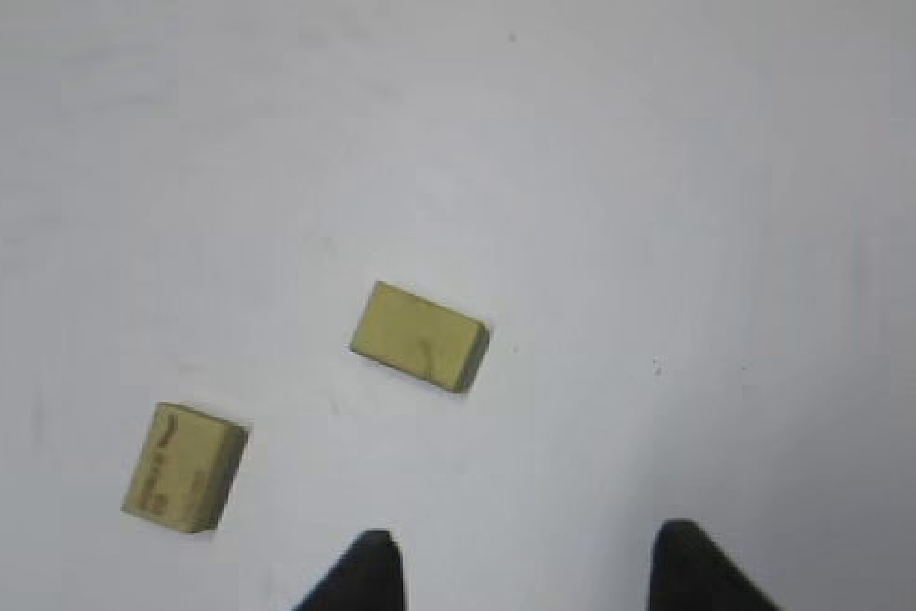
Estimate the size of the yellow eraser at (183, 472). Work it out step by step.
True size ≈ 3.2 cm
Endpoints: (166, 524), (204, 414)
Apparent size = √((204 − 166)² + (524 − 414)²) = 116 px
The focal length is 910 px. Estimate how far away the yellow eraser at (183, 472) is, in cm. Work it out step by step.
Distance = focal length × true size / apparent size = 910 × 3.2 / 116 = 25.1 cm
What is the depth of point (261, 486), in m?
0.262
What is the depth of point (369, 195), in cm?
27.0
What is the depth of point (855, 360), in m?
0.258
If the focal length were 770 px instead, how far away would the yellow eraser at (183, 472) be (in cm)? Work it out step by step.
Distance = focal length × true size / apparent size = 770 × 3.2 / 116 = 21.2 cm
